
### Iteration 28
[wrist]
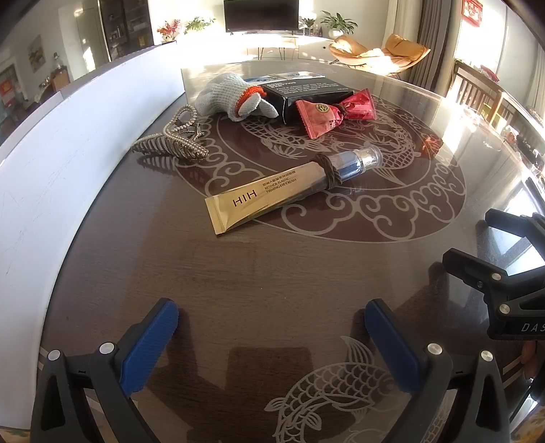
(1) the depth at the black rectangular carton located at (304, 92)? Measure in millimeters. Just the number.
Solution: 211
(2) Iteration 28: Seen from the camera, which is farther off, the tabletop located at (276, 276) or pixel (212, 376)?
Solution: tabletop located at (276, 276)

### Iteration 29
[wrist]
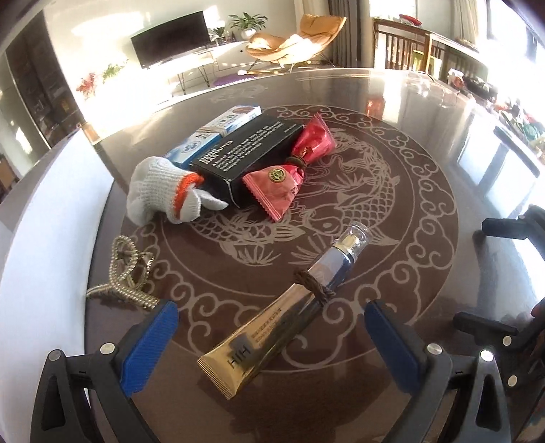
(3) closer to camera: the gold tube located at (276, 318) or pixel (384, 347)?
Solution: pixel (384, 347)
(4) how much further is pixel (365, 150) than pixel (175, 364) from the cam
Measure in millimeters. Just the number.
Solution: 103
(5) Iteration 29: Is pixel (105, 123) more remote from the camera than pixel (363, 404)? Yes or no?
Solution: yes
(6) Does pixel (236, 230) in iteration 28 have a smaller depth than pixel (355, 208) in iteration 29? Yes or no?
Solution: yes
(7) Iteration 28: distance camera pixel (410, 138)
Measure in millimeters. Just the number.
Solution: 222
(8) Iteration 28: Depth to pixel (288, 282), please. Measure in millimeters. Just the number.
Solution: 118
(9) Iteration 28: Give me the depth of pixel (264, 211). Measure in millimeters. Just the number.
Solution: 141
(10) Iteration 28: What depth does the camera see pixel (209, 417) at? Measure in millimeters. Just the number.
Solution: 73
